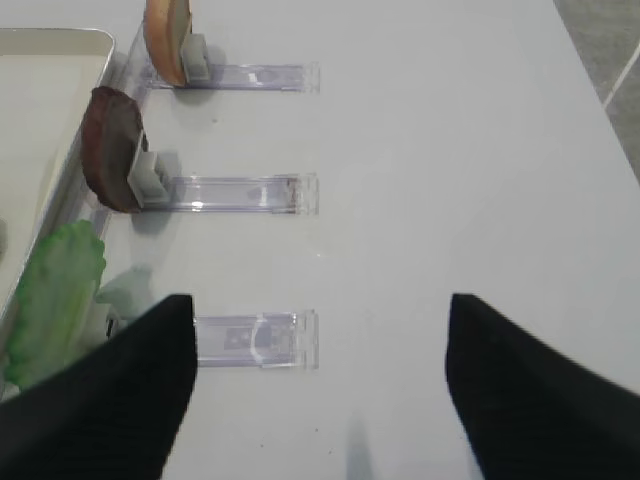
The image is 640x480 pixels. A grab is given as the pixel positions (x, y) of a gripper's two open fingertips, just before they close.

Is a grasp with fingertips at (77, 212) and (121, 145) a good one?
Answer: No

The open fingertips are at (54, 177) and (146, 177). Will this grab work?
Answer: Yes

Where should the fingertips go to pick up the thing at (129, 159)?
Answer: [[74, 134], [151, 140]]

